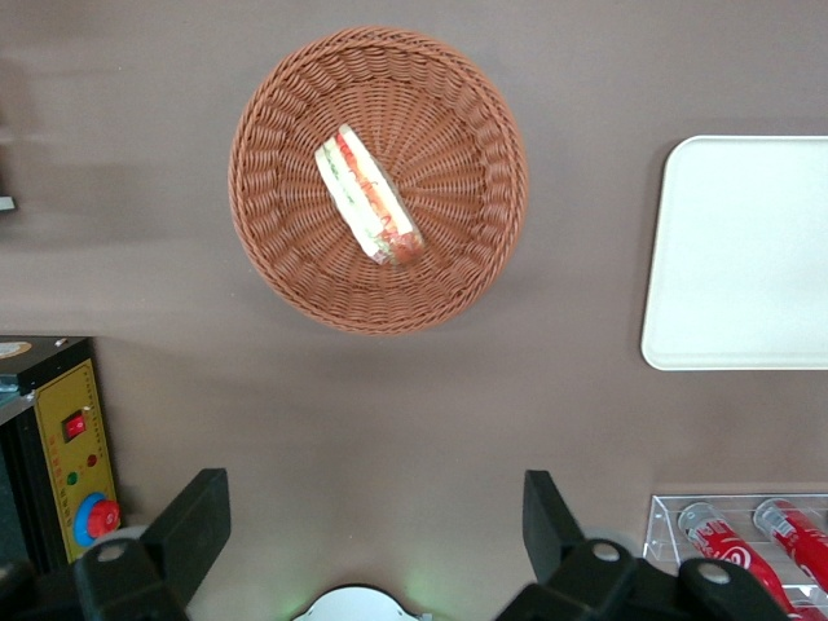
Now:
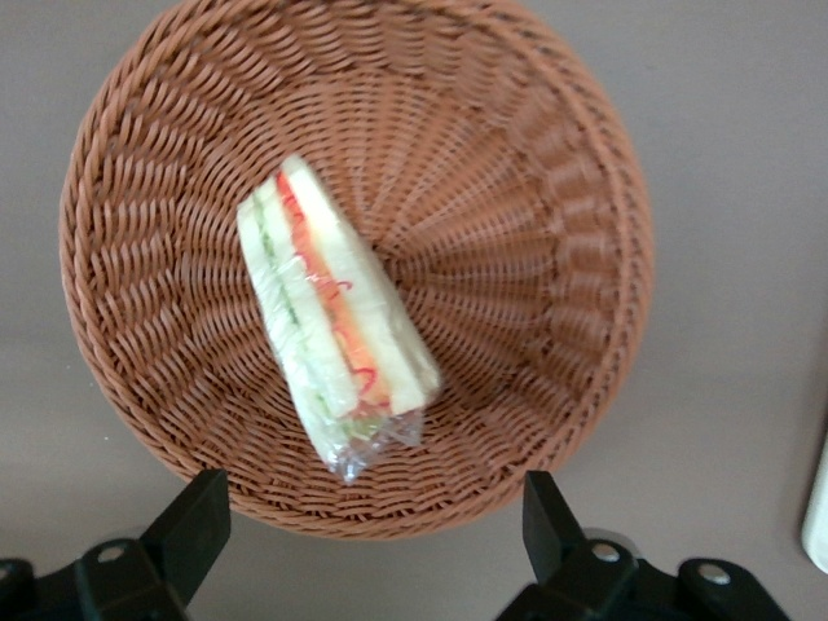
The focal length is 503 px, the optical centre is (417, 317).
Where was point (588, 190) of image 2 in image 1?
[494, 139]
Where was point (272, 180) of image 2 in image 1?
[333, 138]
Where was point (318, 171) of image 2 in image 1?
[356, 133]
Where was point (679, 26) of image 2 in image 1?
[545, 52]
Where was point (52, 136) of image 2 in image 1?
[212, 118]
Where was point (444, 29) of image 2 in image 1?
[419, 60]
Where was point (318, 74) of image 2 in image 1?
[355, 82]
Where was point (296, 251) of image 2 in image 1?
[350, 170]
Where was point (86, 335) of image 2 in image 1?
[239, 220]
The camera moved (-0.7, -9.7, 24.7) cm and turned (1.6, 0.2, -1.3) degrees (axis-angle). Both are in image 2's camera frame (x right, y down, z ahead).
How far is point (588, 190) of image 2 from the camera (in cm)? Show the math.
In image 1: (494, 139)
Lens distortion: small
Corrected for the turn = (494, 139) rotated by (-1.6, -0.2, 1.3) degrees = (495, 156)
Disparity in x = 495 − 588 = -93 px
Pixels from centre = 495 − 417 = 78 px
Depth = (focal length × move right − pixels from centre × move ahead) / disparity = (503 × (-0.7) − 78 × 24.7) / (-93) = (-352.1 − 1926.6) / (-93) = -2278.7 / (-93) = 24.5 cm
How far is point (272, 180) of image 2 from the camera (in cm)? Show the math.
In image 1: (333, 138)
Lens distortion: small
Corrected for the turn = (333, 138) rotated by (-1.6, -0.2, 1.3) degrees = (336, 152)
Disparity in x = 336 − 272 = 64 px
Pixels from centre = 336 − 417 = -81 px
Depth = (focal length × move right − pixels from centre × move ahead) / disparity = (503 × (-0.7) − (-81) × 24.7) / 64 = (-352.1 − (-2000.7)) / 64 = 1648.6 / 64 = 25.8 cm
